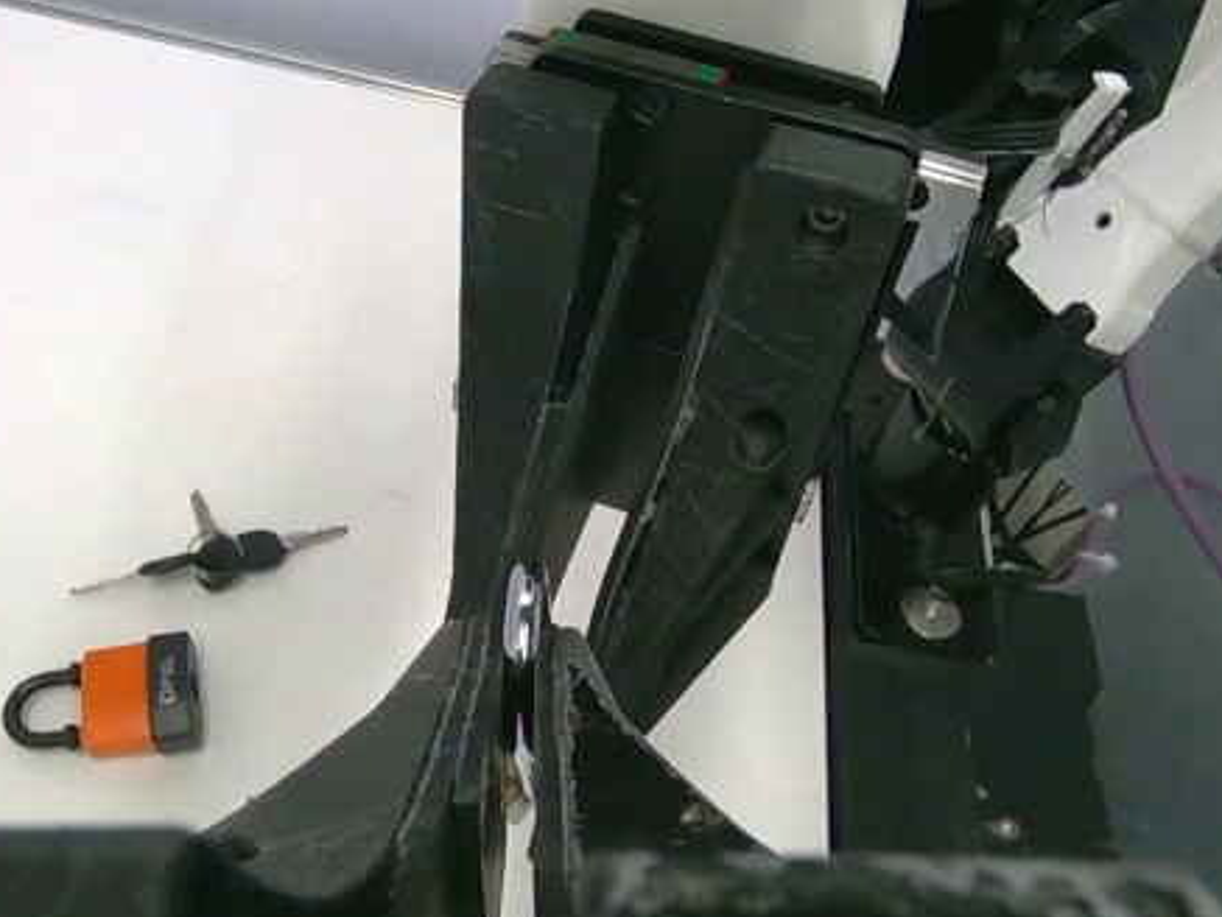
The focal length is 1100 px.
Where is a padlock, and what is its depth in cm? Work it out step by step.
Pixel: (138, 691)
Edges: (5, 712), (197, 690)
Size in pixels = sqrt((197 - 5)**2 + (712 - 690)**2) = 193 px
Physical size ~ 7.6 cm
Depth = focal length * physical size / size in pixels = 1100 * 7.6 / 193 = 43.3 cm
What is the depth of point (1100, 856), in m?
0.479
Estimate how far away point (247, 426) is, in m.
0.527
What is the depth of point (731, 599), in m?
0.187
